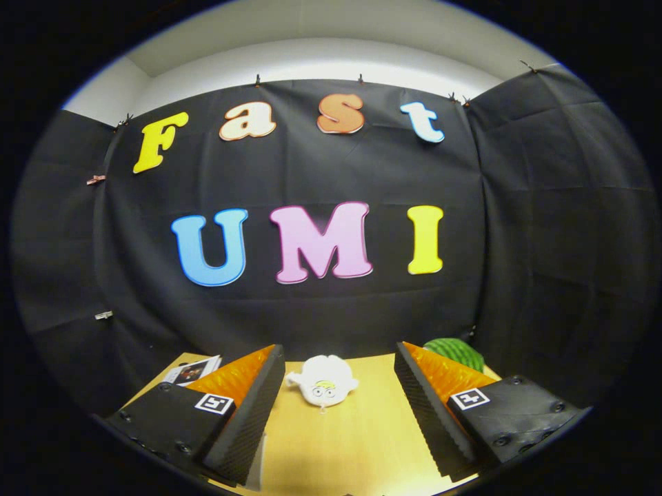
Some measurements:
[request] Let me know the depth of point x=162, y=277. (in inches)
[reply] It's roughly 29.8 inches from the lens.
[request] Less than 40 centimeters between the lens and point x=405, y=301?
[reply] No.
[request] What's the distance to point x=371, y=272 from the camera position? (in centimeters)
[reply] Somewhere near 85.9 centimeters.
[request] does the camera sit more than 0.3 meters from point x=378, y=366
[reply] Yes.
